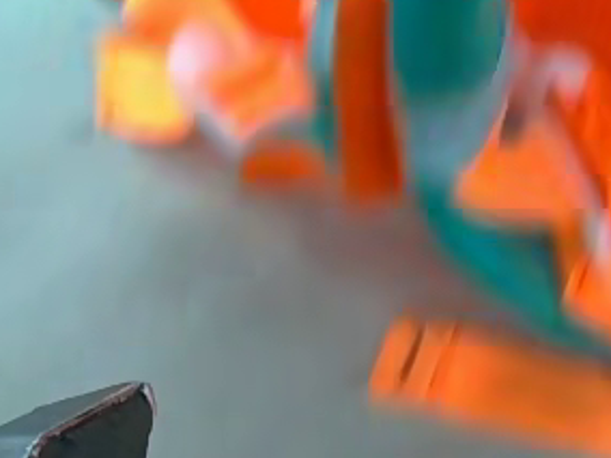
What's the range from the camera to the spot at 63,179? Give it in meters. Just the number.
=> 0.266
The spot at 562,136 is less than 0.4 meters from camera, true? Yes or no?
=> Yes
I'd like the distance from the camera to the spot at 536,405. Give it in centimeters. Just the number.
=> 19.7
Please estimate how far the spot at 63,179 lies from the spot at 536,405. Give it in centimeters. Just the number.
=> 15.6
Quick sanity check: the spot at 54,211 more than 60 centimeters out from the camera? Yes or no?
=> No
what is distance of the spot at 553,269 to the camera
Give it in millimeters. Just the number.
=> 183
